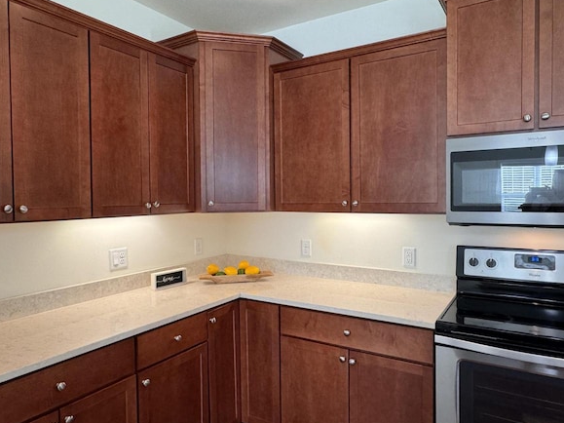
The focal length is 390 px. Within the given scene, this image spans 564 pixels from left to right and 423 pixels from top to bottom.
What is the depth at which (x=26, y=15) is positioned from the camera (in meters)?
1.57

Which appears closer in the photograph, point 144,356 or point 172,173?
point 144,356

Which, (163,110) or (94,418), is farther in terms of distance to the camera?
(163,110)

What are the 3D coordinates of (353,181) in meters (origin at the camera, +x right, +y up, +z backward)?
(0.39, 0.16, -2.16)

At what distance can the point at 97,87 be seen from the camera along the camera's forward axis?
5.99 feet

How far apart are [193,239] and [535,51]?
88.3 inches

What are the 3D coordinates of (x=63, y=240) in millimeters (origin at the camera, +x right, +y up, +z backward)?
(-1114, -146, -2023)

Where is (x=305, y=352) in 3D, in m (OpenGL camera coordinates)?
(0.12, -0.74, -2.09)

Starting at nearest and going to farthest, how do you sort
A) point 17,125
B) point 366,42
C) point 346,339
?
1. point 17,125
2. point 346,339
3. point 366,42

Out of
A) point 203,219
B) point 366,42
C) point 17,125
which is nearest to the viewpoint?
point 17,125

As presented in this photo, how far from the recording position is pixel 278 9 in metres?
2.45

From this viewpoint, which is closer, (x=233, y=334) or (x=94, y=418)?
(x=94, y=418)

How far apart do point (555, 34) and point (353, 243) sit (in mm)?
1476

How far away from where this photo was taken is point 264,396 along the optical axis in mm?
2242

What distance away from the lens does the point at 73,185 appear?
1737 mm

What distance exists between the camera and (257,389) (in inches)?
89.1

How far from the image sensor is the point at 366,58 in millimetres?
2091

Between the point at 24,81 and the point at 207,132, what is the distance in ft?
3.12

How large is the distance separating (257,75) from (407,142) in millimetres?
995

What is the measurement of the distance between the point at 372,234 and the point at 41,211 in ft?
5.77

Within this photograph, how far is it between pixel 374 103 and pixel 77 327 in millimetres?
1784

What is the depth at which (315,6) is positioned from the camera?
2408 mm

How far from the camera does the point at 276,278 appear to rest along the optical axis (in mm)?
2661
